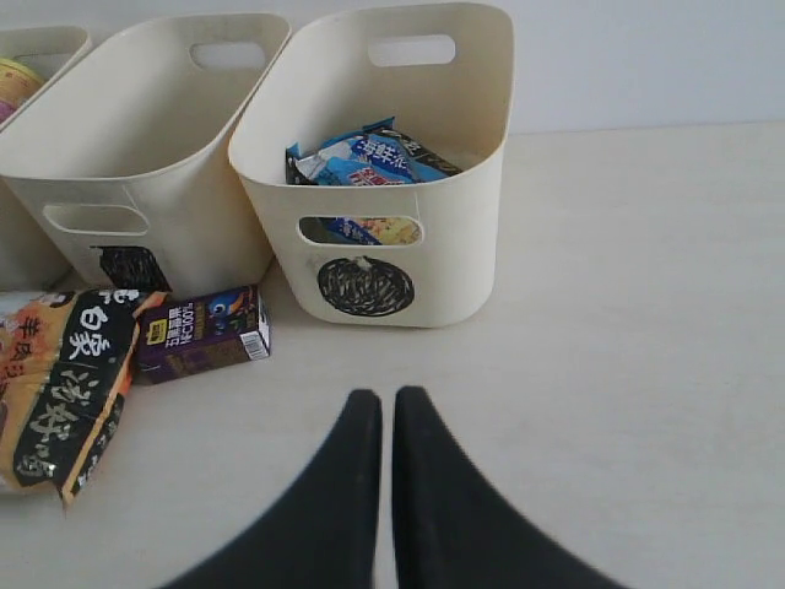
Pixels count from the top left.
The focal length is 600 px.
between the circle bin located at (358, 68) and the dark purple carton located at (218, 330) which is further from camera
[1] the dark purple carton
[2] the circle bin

2

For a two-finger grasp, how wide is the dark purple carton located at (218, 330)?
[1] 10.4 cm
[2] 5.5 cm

2

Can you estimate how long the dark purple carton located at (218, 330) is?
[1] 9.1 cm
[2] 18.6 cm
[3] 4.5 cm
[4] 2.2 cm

1

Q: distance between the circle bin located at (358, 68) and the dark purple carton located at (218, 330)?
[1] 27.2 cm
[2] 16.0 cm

1

